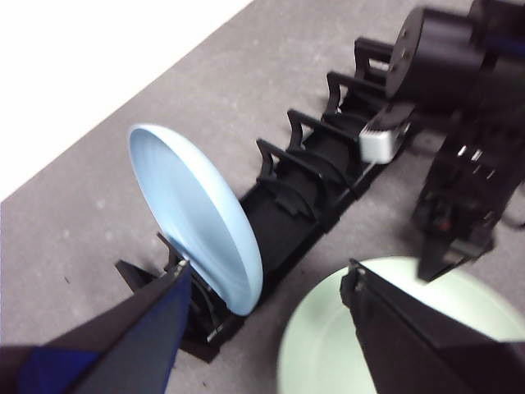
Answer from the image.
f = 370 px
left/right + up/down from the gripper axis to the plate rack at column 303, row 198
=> right: 0.041 m and down: 0.080 m
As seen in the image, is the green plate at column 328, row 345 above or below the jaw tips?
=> below
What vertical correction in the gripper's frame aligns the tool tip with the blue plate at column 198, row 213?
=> down: 0.084 m
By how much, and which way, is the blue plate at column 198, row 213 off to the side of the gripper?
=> left: 0.076 m
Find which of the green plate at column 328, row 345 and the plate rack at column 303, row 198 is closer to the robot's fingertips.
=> the green plate
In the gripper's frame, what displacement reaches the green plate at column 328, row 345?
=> right: 0.051 m, down: 0.160 m and forward: 0.141 m
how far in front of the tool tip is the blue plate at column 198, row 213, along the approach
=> 0.252 m
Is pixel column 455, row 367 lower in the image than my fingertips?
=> yes
